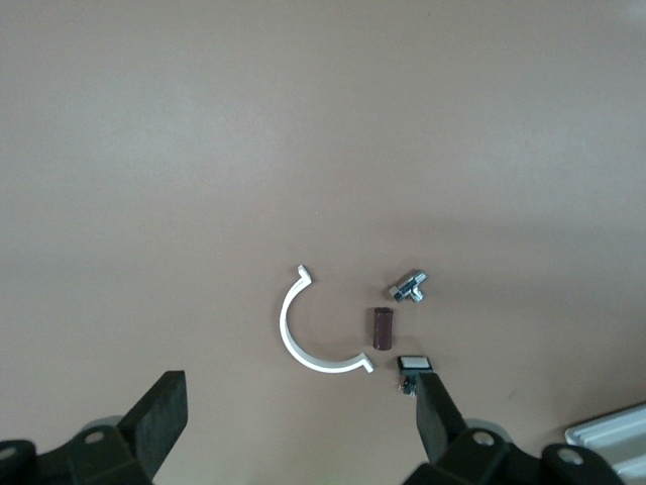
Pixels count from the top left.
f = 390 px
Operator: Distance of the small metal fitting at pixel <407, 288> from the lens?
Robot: 592 millimeters.
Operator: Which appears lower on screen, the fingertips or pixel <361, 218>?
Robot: The fingertips.
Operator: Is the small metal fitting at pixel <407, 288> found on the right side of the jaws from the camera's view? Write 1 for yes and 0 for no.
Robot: 1
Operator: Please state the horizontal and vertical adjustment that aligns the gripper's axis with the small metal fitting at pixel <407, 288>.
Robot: 132 millimeters right, then 38 millimeters down.
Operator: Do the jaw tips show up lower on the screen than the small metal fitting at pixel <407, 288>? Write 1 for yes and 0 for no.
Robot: 1.
